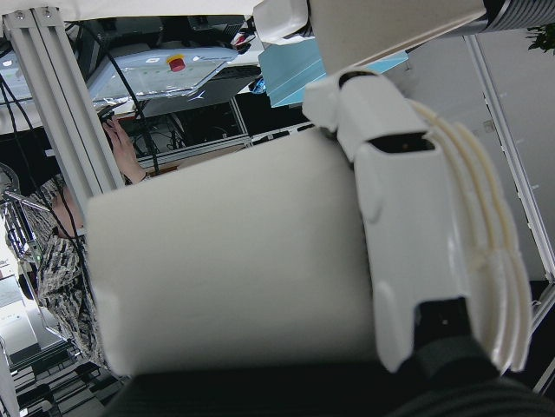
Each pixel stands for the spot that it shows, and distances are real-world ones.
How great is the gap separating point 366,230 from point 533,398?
4.3 cm

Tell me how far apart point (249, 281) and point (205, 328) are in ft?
0.05

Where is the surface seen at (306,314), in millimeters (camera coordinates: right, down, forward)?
(6, 24, 92)

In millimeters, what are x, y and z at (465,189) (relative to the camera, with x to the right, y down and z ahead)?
(41, -5, 89)

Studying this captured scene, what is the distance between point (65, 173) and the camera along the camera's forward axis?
493 millimetres

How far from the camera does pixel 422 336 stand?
0.08 m

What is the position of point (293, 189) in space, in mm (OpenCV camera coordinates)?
(4, -5, 100)

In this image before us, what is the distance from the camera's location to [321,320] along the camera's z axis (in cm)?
9.2

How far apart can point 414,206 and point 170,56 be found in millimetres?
774

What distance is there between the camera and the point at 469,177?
0.297ft

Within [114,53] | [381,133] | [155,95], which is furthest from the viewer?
[155,95]

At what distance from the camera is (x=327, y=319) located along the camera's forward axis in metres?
0.09

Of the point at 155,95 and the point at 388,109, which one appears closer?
the point at 388,109

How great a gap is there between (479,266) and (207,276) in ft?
0.21

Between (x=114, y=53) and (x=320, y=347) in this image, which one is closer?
(x=320, y=347)

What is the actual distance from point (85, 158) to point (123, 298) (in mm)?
460

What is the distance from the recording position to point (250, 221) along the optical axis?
9.9cm

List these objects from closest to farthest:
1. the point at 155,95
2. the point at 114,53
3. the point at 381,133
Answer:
the point at 381,133 → the point at 114,53 → the point at 155,95

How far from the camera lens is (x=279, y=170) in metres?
0.10

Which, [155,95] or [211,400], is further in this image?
[155,95]

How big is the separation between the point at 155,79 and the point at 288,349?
86.2 cm

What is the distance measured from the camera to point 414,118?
88 millimetres

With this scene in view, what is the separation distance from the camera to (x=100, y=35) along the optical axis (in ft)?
2.03
